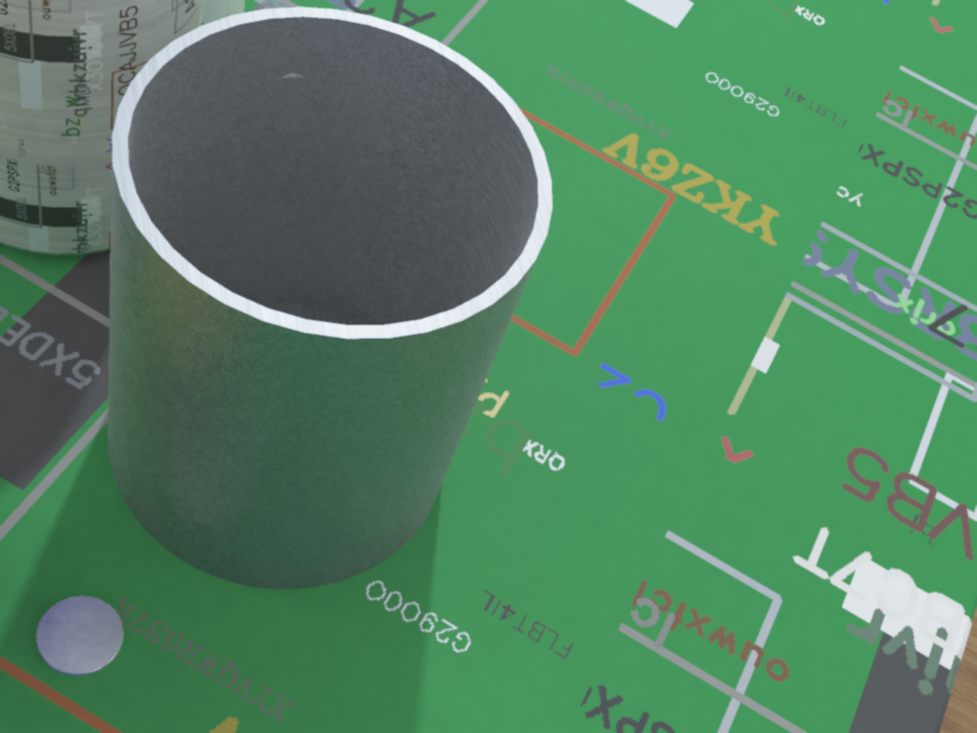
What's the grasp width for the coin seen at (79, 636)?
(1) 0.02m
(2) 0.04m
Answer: (1) 0.02m
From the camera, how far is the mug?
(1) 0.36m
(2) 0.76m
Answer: (1) 0.36m
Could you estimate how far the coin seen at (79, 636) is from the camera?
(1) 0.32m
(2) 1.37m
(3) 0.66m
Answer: (1) 0.32m
